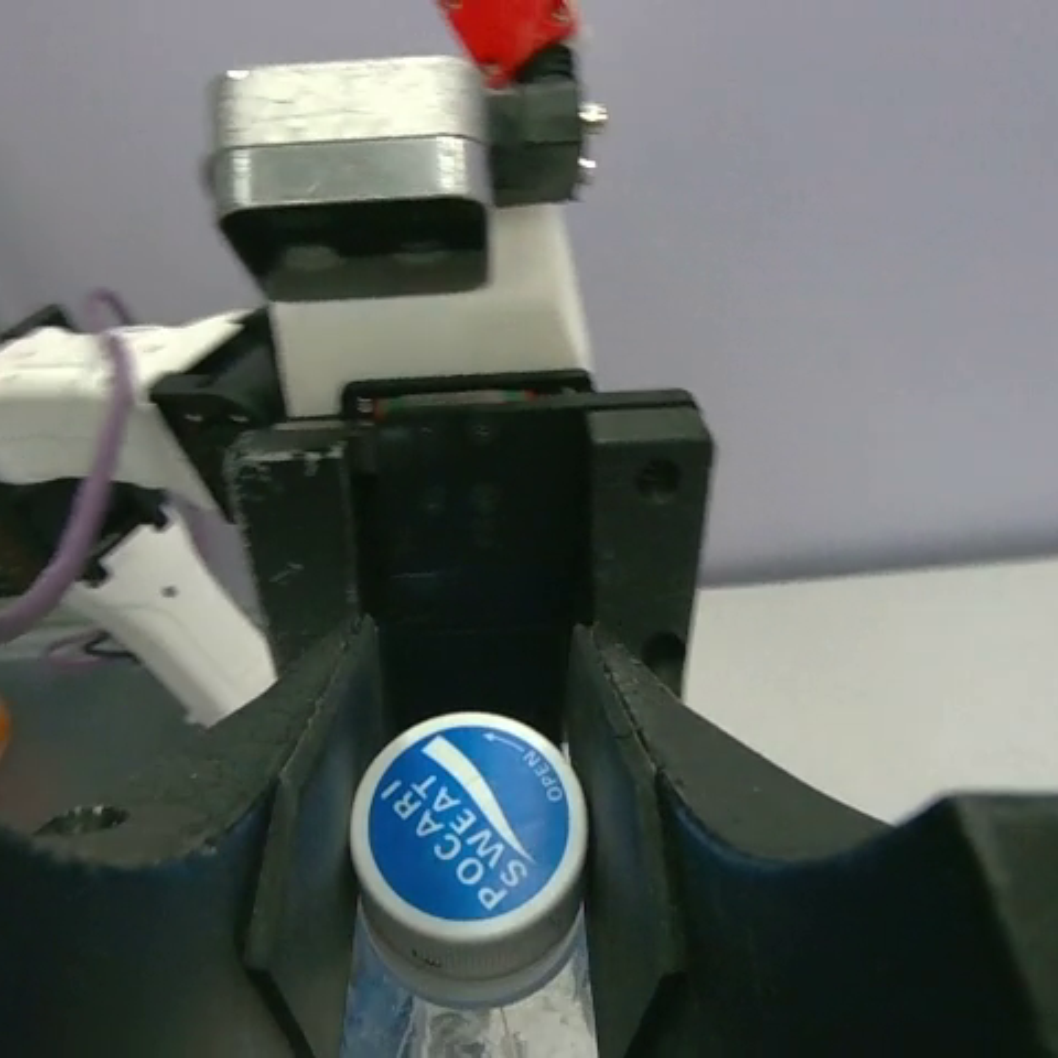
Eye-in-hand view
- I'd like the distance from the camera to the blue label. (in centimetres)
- Its depth is about 12 centimetres.
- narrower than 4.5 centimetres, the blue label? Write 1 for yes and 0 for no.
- 1
